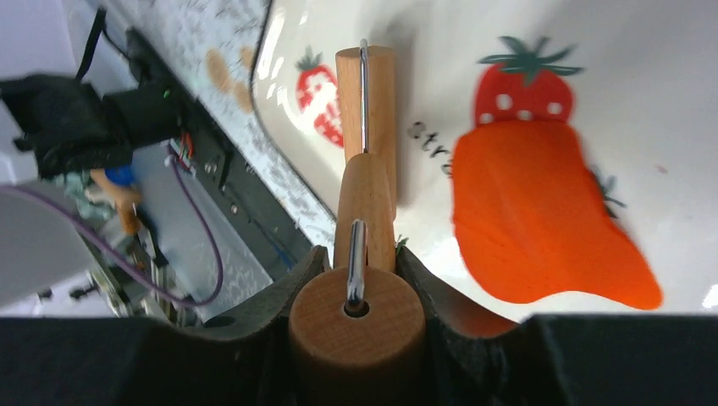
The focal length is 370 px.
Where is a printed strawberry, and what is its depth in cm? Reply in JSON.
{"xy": [521, 92], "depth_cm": 16.9}
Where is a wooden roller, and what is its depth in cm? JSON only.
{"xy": [382, 75], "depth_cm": 18.8}
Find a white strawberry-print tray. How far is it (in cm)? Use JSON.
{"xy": [597, 65], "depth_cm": 14.6}
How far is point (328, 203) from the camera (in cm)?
30.7
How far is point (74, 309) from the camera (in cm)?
235.8
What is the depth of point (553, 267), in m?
0.193
